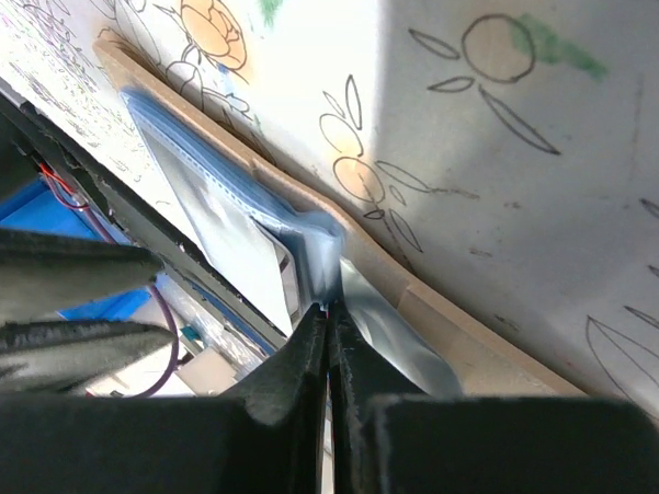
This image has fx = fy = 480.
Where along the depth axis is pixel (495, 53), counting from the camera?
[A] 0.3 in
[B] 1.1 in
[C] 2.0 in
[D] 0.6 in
C
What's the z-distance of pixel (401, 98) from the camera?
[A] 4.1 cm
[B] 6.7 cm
B
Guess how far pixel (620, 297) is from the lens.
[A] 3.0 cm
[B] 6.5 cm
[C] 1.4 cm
B
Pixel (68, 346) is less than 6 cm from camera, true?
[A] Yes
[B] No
B
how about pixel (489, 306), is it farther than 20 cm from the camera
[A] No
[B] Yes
A
